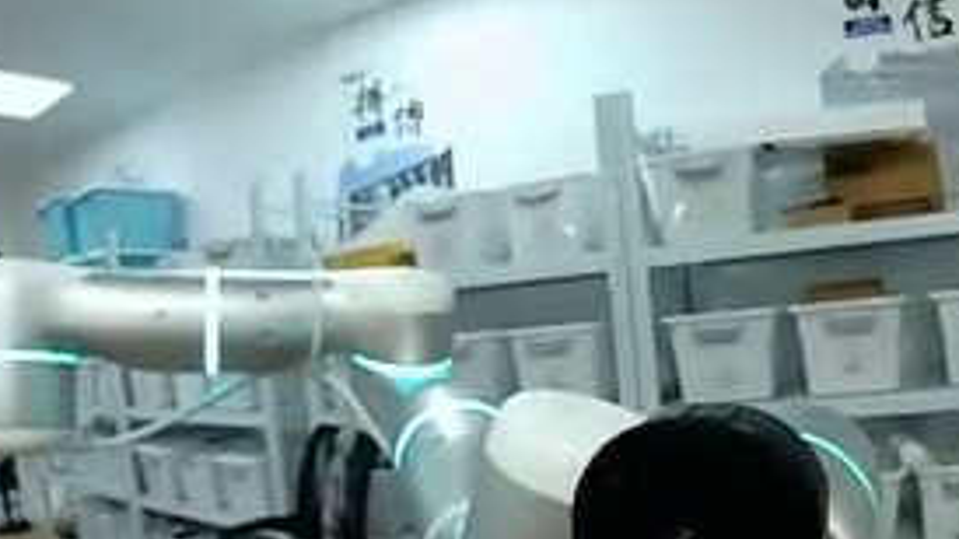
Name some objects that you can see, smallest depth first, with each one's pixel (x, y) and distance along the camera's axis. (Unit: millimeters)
- white storage bin: [848, 348], 1679 mm
- cardboard box: [901, 173], 1799 mm
- white storage bin: [719, 355], 1820 mm
- white storage bin: [694, 194], 1862 mm
- white storage bin: [568, 355], 2016 mm
- white storage bin: [554, 218], 2075 mm
- white storage bin: [481, 362], 2150 mm
- white storage bin: [453, 232], 2200 mm
- white storage bin: [239, 484], 2658 mm
- blue storage bin: [138, 225], 3277 mm

